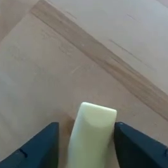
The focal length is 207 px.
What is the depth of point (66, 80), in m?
0.100
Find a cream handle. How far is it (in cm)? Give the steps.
Pixel: (85, 151)
Endpoints: (67, 157), (104, 167)
Span in pixels = sqrt((104 - 67)**2 + (167 - 157)**2) = 38 px
Actual span ~ 1.6 cm
Depth = focal length * actual span / span in pixels = 207 * 1.6 / 38 = 8.7 cm
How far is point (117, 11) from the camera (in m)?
0.106
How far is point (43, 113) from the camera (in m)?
0.097
